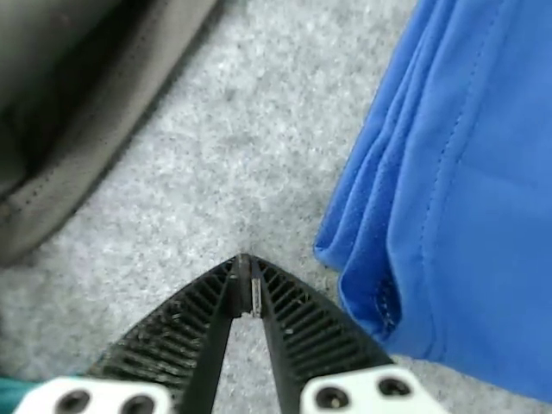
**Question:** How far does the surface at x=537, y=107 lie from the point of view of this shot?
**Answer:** It's about 10.9 cm away.

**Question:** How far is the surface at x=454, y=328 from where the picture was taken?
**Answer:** I'd estimate 12.0 cm.

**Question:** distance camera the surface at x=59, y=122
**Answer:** That's 11.3 cm.

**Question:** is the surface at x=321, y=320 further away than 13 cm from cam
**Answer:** no

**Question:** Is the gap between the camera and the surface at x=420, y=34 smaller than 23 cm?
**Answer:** yes

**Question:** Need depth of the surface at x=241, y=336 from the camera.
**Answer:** Roughly 13.0 cm from the viewpoint.

